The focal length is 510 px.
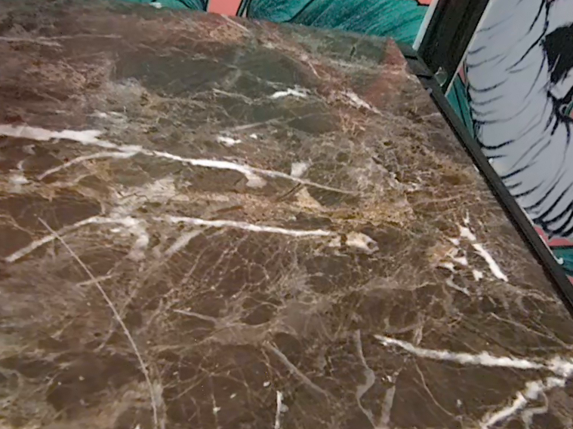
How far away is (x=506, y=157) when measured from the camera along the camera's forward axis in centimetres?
42.4

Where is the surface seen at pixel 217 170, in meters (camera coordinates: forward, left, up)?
(0.279, 0.037, 0.020)

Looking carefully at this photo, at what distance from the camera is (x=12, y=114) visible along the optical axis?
0.271 m

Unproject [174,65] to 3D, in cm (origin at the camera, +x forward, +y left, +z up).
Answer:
(33.9, 7.1, 8.4)

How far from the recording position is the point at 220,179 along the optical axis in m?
0.274

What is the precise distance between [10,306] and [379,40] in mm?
346

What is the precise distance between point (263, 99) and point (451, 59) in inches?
8.89

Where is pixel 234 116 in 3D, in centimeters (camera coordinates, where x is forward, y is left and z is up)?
(31.7, 3.1, 5.2)

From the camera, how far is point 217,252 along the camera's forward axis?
0.237m

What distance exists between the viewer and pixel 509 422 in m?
0.206

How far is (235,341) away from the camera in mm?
204

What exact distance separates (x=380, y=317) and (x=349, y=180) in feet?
0.306

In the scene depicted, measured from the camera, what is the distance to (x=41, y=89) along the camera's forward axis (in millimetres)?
291

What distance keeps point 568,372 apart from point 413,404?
0.089 m

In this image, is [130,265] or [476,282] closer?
[130,265]

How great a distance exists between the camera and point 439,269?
0.871 ft

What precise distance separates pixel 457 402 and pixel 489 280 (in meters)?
0.082

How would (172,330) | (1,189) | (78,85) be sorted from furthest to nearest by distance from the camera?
(78,85)
(1,189)
(172,330)

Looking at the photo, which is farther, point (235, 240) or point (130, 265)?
point (235, 240)

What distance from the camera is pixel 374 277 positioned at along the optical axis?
24.9 centimetres

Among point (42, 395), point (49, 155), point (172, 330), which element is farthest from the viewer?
point (49, 155)

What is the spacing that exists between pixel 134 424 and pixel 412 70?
0.363 m

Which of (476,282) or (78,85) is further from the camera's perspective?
(78,85)
